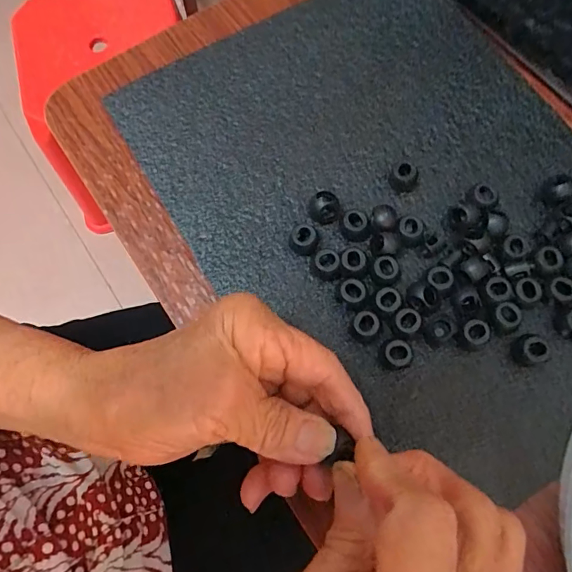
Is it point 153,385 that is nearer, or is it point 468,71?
point 153,385

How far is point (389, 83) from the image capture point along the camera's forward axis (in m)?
0.307

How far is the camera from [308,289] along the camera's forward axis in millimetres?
262

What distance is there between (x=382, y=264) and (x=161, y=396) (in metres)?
0.150

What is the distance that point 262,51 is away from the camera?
314 millimetres

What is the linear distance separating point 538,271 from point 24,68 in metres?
0.700

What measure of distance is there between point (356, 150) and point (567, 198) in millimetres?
128

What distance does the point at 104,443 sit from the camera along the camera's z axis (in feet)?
0.584

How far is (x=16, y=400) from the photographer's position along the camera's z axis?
0.196 metres

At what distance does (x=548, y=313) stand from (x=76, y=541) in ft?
0.962

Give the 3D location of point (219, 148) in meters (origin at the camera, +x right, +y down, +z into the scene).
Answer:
(-0.043, -0.089, 0.291)

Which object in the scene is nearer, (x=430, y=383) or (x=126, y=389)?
(x=126, y=389)

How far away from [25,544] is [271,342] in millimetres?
171

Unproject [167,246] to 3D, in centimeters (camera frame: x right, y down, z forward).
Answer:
(-7.4, -2.5, 28.2)

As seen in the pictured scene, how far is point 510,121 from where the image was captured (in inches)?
11.72

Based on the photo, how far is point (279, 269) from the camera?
26.6 cm

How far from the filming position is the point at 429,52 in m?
0.317

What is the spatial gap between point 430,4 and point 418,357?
260 mm

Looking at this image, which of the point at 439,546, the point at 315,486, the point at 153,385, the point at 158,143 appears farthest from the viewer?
the point at 158,143

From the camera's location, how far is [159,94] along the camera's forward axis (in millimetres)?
304

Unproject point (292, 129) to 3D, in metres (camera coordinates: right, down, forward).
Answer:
(0.004, -0.103, 0.297)

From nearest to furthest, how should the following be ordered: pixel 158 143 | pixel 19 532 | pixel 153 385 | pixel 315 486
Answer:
pixel 153 385 < pixel 315 486 < pixel 19 532 < pixel 158 143
